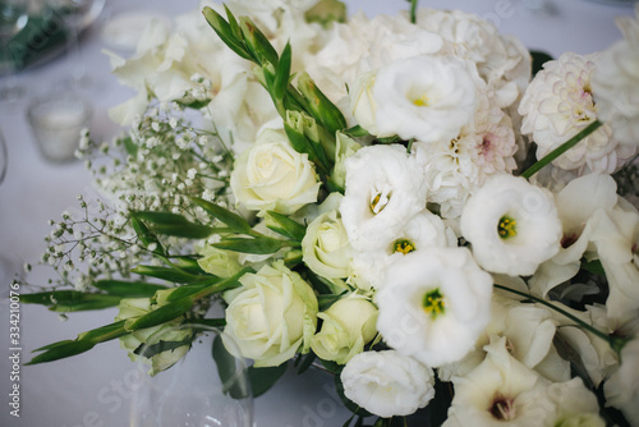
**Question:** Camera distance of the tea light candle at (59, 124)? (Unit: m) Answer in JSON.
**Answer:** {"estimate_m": 0.70}

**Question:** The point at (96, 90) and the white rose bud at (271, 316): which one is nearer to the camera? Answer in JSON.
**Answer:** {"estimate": "white rose bud at (271, 316)"}

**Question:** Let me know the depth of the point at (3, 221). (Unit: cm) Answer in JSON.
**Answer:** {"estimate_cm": 65}

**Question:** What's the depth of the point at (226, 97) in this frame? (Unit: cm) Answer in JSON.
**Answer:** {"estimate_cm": 49}

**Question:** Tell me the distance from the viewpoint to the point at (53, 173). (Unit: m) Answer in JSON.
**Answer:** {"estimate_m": 0.69}

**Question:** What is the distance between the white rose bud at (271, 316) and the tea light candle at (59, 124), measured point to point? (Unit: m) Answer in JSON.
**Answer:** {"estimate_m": 0.40}

